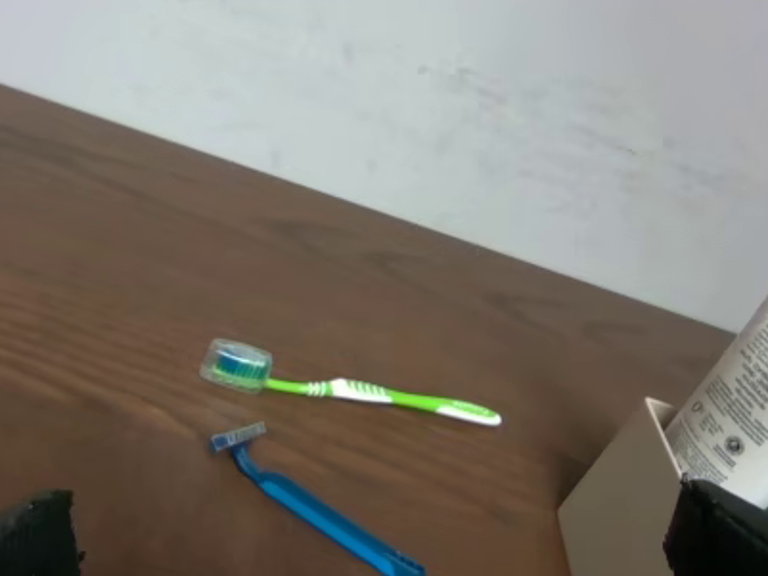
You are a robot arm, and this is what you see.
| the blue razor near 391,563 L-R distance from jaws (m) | right 0.014 |
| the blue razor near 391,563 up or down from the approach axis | down |
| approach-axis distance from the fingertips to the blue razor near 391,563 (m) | 0.129 |
